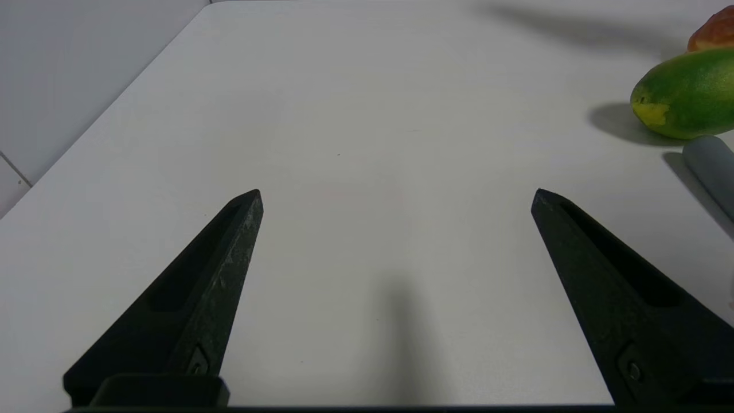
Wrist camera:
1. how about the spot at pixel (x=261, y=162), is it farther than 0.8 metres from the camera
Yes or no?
no
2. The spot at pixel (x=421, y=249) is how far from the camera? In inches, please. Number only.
10
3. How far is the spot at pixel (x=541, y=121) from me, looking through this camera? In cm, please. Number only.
36
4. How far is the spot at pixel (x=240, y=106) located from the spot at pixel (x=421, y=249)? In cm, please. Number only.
26
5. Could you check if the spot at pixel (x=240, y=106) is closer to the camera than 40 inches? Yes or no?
yes
